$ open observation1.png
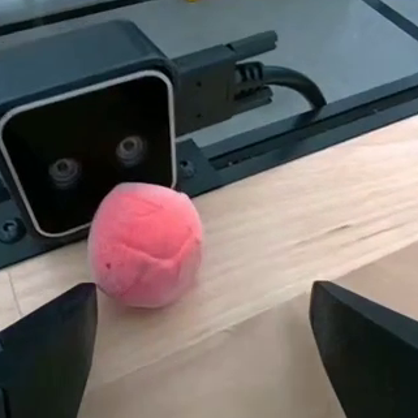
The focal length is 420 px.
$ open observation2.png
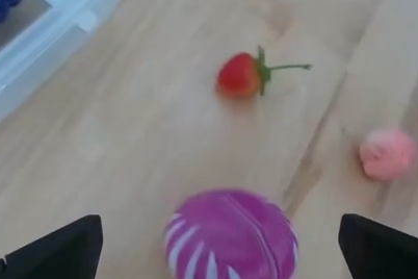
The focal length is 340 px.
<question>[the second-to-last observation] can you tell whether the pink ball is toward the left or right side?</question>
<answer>Left.</answer>
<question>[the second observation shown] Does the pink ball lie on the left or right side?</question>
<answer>Right.</answer>
